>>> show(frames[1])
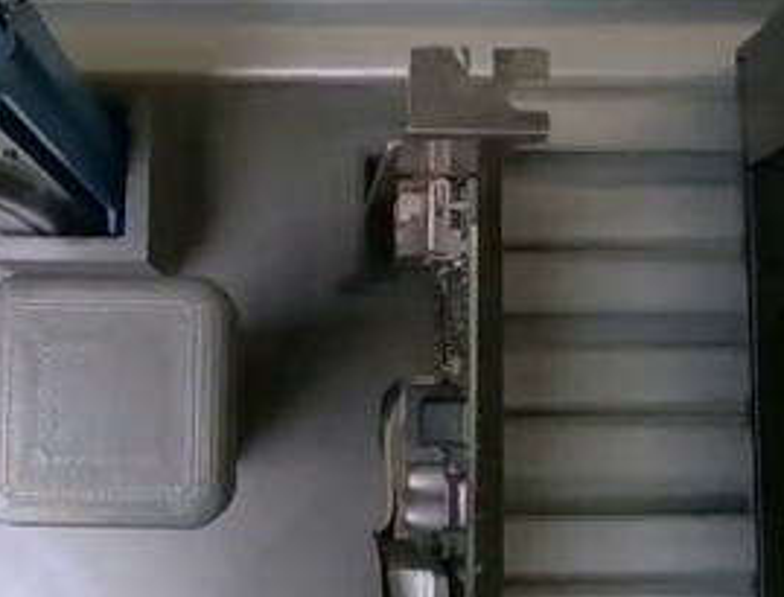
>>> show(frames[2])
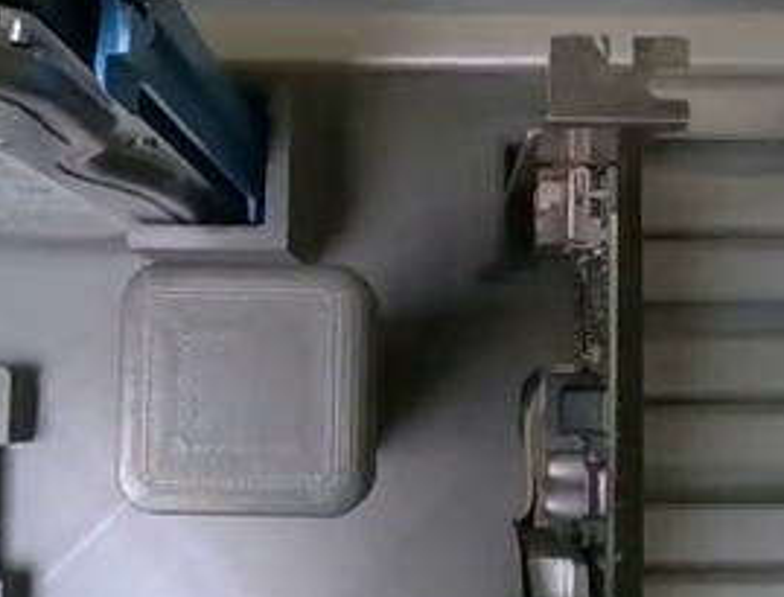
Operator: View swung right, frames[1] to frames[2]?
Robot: No
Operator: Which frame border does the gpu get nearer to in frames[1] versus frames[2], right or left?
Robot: Left
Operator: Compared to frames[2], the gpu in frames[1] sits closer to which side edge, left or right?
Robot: Left
